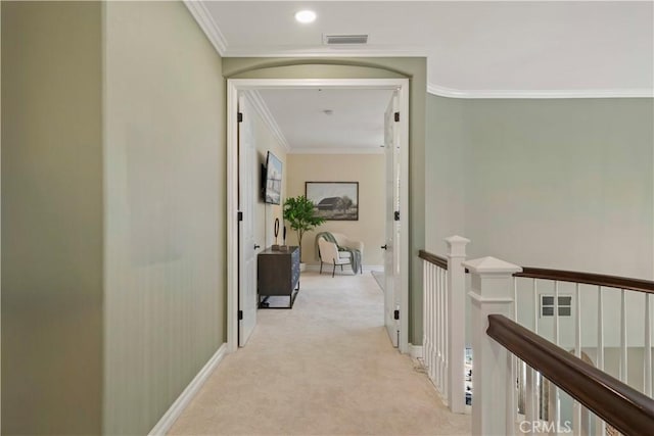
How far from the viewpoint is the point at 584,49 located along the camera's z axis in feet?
9.60

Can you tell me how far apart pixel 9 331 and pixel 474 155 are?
429 cm

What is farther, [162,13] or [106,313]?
[162,13]

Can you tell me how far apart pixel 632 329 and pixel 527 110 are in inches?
113

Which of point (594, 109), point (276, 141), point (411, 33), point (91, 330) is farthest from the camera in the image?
point (276, 141)

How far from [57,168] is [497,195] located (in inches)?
165

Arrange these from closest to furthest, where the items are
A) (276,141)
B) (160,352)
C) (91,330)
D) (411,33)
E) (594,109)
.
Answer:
1. (91,330)
2. (160,352)
3. (411,33)
4. (594,109)
5. (276,141)

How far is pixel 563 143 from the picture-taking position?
405 cm

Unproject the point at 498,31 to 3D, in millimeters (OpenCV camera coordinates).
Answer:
(1331, -1454, 2584)

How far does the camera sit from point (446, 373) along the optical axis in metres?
2.14

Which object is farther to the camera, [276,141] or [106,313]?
[276,141]

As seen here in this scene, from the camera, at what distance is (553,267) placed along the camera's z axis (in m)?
4.06

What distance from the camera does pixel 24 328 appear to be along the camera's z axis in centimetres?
131

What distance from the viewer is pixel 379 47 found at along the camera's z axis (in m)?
2.74

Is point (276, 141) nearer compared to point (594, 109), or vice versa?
point (594, 109)

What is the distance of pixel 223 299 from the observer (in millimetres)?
2832

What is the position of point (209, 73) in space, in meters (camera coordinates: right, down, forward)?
(-0.90, -1.12, 2.56)

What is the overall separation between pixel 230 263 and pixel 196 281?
0.60m

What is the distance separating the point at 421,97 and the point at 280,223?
4.20 meters

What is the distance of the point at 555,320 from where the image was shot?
2.03 meters

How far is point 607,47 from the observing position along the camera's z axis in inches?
114

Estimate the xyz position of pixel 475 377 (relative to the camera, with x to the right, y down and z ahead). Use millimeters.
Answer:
(504, 540, 1126)

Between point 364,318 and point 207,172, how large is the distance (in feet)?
7.95
